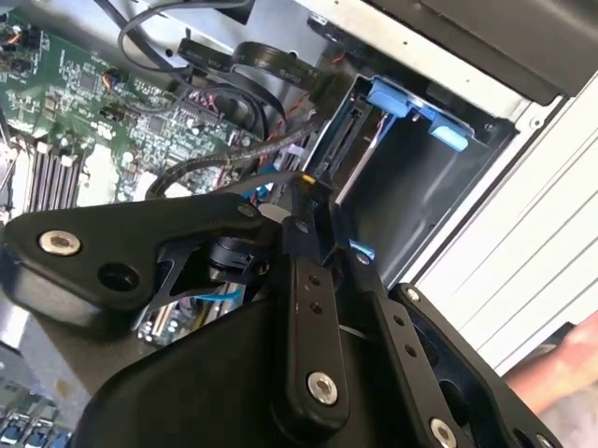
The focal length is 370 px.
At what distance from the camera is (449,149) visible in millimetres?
201

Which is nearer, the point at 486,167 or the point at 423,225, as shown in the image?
the point at 486,167

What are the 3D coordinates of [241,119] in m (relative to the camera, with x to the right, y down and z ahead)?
(-0.046, -0.085, 0.303)

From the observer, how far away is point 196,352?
0.230ft

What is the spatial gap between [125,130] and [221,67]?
19.4cm

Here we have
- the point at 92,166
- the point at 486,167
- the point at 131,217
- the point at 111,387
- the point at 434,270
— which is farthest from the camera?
the point at 434,270

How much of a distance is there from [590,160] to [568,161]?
0.055ft

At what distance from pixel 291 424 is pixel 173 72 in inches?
11.21

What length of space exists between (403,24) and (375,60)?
0.024 meters

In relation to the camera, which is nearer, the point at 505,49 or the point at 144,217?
the point at 144,217

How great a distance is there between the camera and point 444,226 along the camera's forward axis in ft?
0.565

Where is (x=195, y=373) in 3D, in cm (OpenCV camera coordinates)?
(-1.8, 2.7, 6.6)

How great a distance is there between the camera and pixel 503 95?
0.139 meters

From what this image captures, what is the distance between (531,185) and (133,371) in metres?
0.358

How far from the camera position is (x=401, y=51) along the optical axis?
5.27 inches

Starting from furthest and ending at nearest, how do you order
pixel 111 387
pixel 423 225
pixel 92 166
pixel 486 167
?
pixel 92 166 → pixel 423 225 → pixel 486 167 → pixel 111 387

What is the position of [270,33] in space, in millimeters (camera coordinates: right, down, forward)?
(-15, -101, 197)

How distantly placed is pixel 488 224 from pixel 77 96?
37.7 cm

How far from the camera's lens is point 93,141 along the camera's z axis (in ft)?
1.031

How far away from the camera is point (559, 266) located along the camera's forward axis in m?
0.365

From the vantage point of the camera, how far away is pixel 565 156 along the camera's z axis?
311 mm

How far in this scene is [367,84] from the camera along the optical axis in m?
0.157
